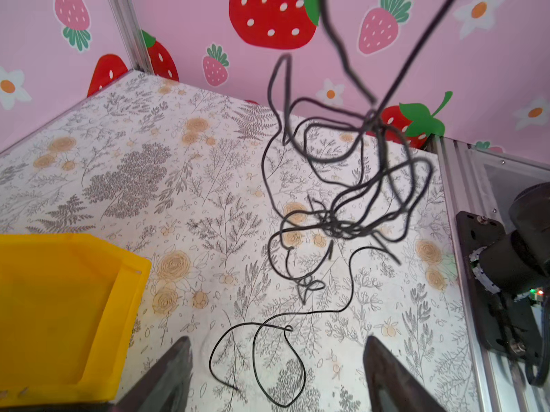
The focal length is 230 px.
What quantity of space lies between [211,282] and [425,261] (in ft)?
0.974

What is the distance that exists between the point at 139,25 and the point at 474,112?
751 mm

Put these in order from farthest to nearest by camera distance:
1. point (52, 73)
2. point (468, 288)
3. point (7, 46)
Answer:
point (52, 73) → point (7, 46) → point (468, 288)

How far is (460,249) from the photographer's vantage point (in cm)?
33.8

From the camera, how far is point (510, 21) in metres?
0.361

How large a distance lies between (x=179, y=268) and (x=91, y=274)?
0.091m

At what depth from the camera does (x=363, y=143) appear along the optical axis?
18.51 inches

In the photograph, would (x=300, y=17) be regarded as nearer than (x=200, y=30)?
Yes

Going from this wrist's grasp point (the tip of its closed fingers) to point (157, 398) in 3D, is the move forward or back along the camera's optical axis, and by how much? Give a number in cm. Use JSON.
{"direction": "back", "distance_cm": 2.6}

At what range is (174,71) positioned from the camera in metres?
0.614

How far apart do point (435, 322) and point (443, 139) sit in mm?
399

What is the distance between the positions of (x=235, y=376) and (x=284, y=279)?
0.110m

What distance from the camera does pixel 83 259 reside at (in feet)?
0.774

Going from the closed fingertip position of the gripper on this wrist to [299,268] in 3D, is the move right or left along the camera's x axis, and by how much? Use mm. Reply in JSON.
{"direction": "right", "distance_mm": 32}

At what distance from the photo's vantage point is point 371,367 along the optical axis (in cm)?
8.1

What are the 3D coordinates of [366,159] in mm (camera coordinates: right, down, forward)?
(177, -84, 446)

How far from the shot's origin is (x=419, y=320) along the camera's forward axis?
0.274m

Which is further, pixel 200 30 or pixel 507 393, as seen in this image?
pixel 200 30

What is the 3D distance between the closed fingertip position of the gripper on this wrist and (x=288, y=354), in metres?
0.179

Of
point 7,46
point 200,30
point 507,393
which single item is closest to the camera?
point 507,393

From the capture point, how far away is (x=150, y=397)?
0.206ft

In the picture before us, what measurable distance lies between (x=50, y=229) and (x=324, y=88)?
53.2 cm

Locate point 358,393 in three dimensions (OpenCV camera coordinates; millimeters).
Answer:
(85, 180, 227)

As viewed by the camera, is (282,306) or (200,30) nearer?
(282,306)

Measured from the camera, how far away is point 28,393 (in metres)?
0.152

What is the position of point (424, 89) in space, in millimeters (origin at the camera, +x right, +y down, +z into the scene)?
(297, -215, 461)

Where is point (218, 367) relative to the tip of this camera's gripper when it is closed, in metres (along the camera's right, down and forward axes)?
(-0.059, 0.101, 0.139)
